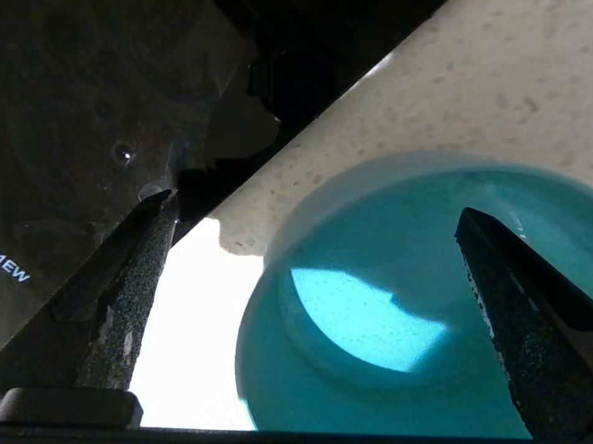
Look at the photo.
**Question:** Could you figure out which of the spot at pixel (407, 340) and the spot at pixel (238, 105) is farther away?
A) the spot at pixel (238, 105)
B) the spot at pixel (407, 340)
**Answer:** B)

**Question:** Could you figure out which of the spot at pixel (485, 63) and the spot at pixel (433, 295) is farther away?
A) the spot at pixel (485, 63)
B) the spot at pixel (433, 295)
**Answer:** B)

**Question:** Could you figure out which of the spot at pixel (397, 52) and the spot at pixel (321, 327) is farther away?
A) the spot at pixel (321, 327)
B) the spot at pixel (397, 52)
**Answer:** A)

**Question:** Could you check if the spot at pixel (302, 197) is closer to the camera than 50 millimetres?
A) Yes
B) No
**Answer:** B)

